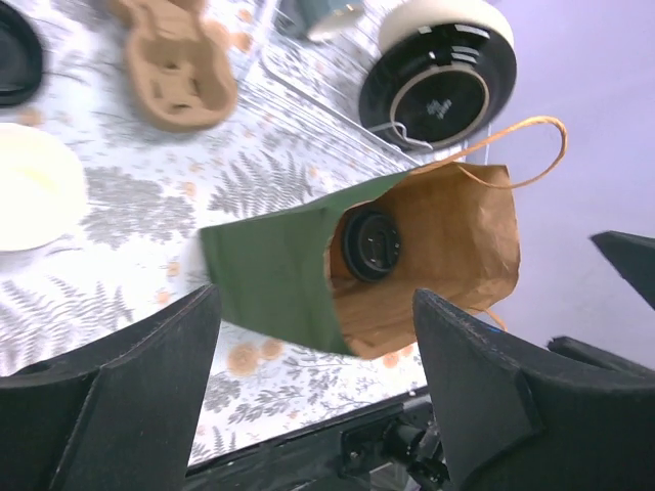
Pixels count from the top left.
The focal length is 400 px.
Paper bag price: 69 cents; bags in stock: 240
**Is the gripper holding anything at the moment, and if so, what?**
Nothing, its fingers are open

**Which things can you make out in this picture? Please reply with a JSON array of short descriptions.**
["green paper bag with a brown inside and looped handles", "round black object inside the bag", "brown tray with rounded hollows", "white and black rounded object", "round white object", "round black object at the edge", "patterned tabletop", "dark gripper fingers"]

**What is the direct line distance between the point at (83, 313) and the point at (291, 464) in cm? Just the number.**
32.9

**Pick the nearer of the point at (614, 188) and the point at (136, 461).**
point at (136, 461)

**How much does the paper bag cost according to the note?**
The paper bag costs 69 cents.

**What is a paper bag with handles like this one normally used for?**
It is normally used for carrying shopping, gifts or other small items.

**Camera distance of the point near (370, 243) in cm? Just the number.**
46.5

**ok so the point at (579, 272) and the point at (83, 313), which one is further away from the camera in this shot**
point at (579, 272)

